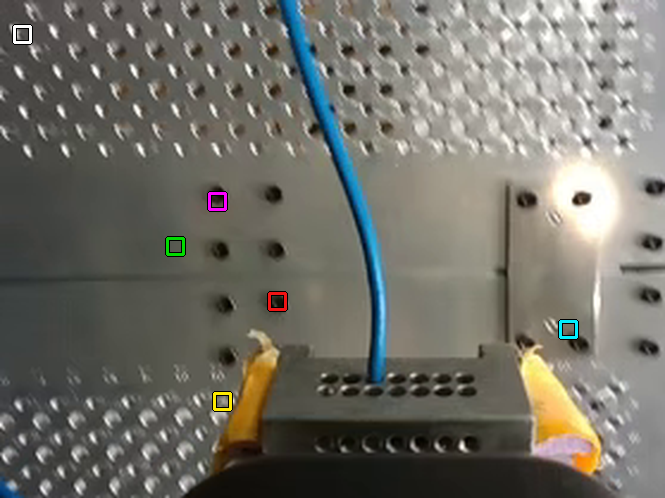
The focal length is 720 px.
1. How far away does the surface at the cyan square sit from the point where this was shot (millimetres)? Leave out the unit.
396
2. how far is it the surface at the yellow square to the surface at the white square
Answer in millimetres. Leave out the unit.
222
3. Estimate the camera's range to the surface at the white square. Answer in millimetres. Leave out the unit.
394
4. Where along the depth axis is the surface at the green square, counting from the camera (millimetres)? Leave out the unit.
404
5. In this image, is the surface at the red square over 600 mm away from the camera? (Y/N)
N
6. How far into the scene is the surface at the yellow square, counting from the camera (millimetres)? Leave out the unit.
414
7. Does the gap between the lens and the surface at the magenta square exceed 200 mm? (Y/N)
Y
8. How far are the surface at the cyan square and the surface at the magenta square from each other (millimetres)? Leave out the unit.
208
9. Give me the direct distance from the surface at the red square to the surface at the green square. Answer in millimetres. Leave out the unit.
64
